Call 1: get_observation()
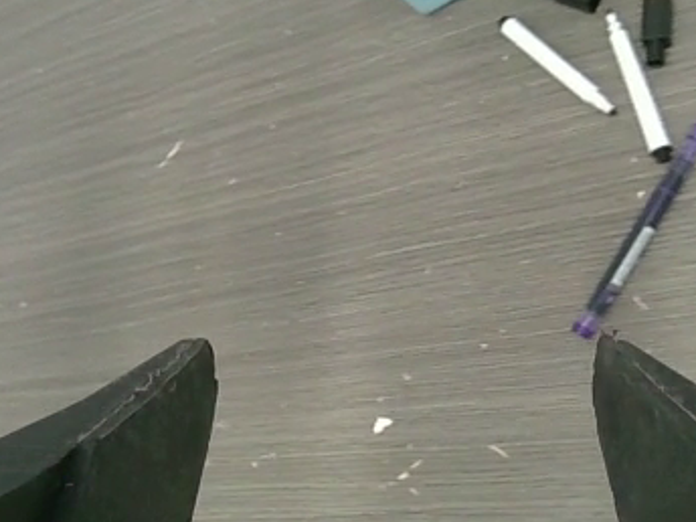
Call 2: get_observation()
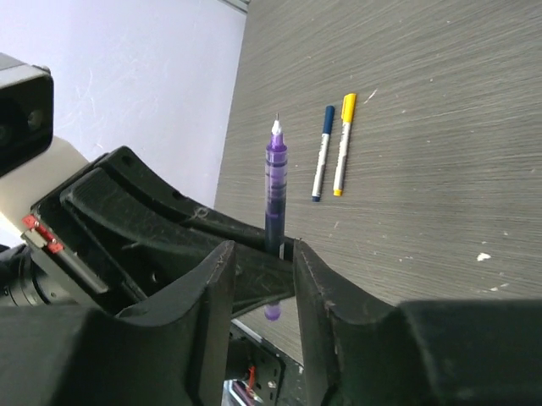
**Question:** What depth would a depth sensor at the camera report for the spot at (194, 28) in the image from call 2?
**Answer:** 0.785 m.

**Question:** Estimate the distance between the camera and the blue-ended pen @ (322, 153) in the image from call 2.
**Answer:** 0.480 m.

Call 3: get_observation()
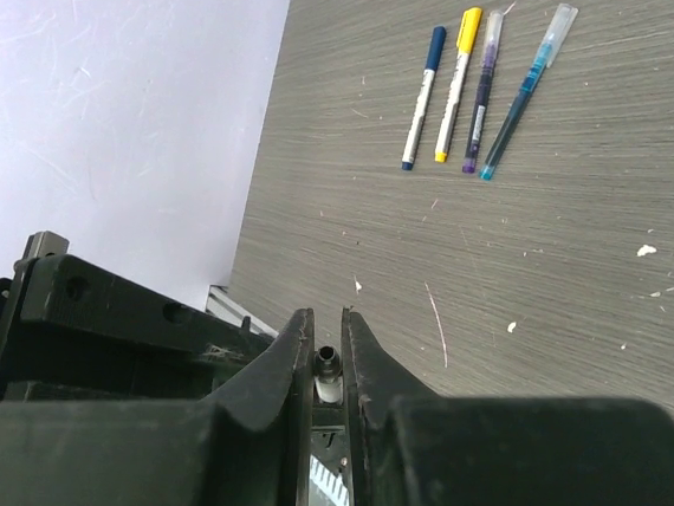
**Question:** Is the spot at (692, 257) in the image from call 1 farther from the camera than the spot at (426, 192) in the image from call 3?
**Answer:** No.

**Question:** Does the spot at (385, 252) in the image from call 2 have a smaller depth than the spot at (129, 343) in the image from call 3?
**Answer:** No.

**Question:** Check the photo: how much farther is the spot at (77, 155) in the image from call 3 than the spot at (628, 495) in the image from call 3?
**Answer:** 0.628 m.

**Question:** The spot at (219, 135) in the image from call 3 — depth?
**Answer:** 0.767 m.

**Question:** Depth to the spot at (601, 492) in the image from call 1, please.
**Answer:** 0.340 m.

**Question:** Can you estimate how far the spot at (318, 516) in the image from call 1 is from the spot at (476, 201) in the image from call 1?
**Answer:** 0.182 m.

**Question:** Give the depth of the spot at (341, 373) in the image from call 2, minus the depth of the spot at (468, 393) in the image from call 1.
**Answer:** -0.324 m.

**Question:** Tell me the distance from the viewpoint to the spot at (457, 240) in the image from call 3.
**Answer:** 0.411 m.

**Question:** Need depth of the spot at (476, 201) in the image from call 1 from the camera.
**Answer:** 0.404 m.

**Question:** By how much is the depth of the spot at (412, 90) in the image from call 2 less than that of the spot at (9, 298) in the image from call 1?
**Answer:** 0.210 m.

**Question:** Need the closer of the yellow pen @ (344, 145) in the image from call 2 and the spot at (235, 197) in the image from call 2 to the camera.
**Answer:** The yellow pen @ (344, 145) in the image from call 2.

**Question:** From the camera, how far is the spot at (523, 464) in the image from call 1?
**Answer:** 0.361 m.

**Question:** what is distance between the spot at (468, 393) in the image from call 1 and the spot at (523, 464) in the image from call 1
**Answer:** 0.043 m.

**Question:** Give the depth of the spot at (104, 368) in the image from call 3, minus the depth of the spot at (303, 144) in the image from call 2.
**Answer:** -0.378 m.

